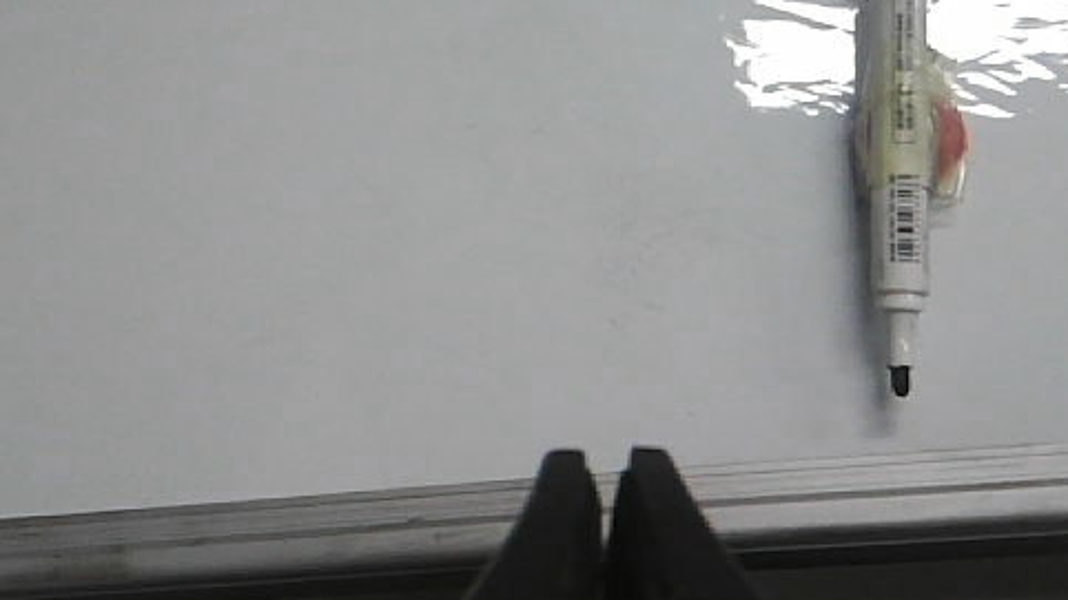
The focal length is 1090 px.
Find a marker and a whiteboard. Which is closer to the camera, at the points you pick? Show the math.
Marker: at (896, 100), depth: about 29.4 cm
Whiteboard: at (368, 89), depth: about 33.6 cm
Comparison: 29.4 < 33.6
Closer: marker
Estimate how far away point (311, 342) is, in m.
0.312
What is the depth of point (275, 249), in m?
0.321
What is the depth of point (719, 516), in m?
0.285
